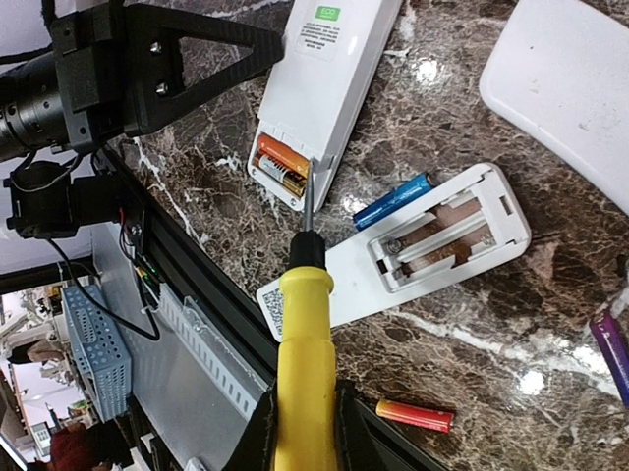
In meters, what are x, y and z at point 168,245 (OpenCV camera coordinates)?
(-0.138, 0.010, 0.321)

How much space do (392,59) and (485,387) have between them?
0.516 feet

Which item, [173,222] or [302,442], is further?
[173,222]

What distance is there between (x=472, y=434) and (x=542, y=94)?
0.511ft

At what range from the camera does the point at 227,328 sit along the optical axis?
27.1 cm

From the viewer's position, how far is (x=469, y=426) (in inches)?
5.40

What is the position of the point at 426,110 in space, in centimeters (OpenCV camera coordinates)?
(5.2, -5.4, 13.1)

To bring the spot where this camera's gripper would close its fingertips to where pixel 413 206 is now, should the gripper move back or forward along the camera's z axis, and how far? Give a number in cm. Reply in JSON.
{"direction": "forward", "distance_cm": 2.9}

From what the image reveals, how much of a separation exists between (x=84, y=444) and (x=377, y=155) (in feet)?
9.828

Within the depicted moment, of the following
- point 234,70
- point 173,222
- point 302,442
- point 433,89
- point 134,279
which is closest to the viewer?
point 302,442

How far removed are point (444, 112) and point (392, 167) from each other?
0.035m

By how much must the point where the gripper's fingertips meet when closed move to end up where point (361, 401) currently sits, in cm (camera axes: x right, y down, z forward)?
(3.3, 4.8, 9.0)

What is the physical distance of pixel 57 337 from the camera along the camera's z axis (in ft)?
3.143

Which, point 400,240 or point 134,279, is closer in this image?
point 400,240

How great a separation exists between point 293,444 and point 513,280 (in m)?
0.105

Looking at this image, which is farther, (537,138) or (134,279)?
(134,279)

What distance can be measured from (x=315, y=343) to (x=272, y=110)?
12.5 cm

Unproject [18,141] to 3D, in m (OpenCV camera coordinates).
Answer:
(-0.167, -0.055, 0.141)

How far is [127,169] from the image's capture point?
0.384 meters

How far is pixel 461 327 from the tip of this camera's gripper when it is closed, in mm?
82

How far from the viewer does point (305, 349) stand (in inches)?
3.58

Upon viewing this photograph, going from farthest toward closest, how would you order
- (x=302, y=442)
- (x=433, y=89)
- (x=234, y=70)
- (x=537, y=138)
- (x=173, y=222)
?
1. (x=173, y=222)
2. (x=234, y=70)
3. (x=433, y=89)
4. (x=537, y=138)
5. (x=302, y=442)

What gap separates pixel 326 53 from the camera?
5.49 inches

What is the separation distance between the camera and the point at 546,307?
10.9cm

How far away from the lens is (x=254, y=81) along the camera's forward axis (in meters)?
0.200

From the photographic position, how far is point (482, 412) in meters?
0.132

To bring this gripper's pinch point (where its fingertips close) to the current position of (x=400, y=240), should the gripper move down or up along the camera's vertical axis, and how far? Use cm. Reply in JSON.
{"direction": "up", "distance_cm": 5.0}
